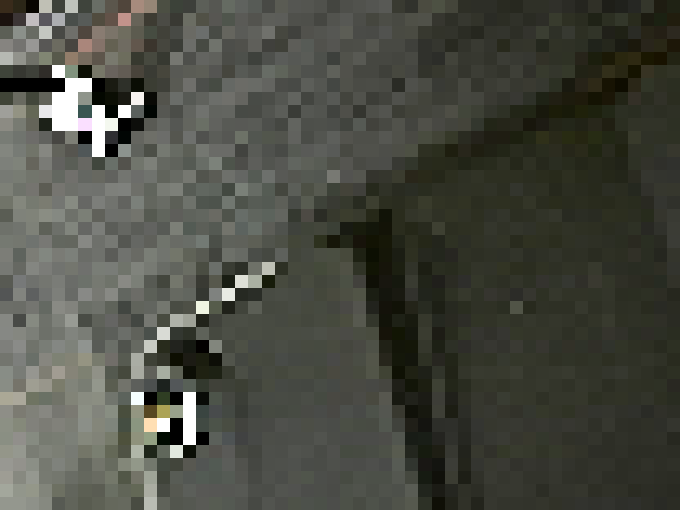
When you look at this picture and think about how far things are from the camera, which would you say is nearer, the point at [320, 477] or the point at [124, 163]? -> The point at [320, 477].
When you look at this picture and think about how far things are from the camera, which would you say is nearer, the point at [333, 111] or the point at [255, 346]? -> The point at [255, 346].
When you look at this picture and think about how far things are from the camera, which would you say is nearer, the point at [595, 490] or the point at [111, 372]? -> The point at [595, 490].
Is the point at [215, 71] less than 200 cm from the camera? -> Yes.
